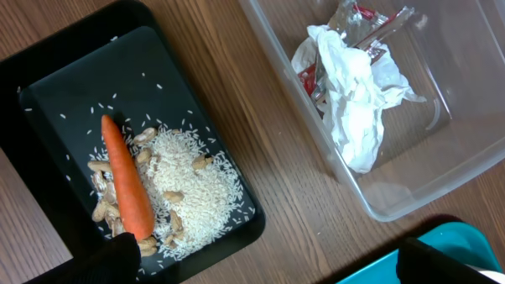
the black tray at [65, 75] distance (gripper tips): 12.5 inches
